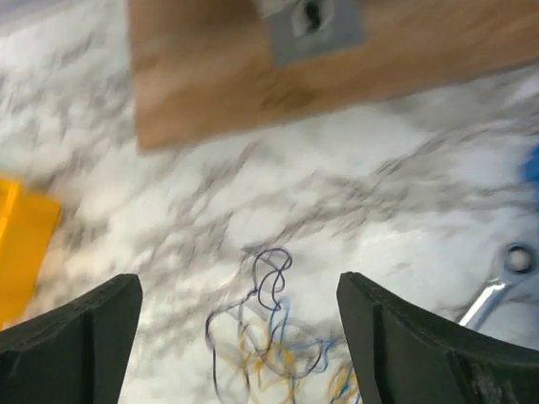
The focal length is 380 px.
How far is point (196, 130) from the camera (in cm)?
42.3
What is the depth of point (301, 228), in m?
0.391
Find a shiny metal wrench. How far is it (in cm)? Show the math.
Position in the image: (515, 263)
Edge pixels: (466, 311), (531, 248)
Size in the image = sqrt((531 - 466)^2 + (311 - 248)^2) = 91 px
True size ≈ 8.0 cm
Depth = focal length * true size / size in the image = 380 * 8.0 / 91 = 33.4 cm
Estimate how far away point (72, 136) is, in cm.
47.6
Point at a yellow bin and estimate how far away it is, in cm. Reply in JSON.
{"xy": [10, 247], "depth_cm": 39.7}
